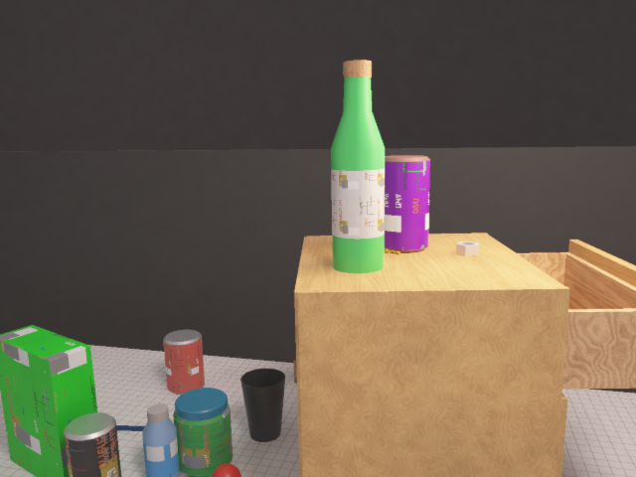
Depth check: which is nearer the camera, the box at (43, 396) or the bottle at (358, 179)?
The bottle
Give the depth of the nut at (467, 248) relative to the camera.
68.5 centimeters
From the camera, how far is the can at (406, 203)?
69.3 centimeters
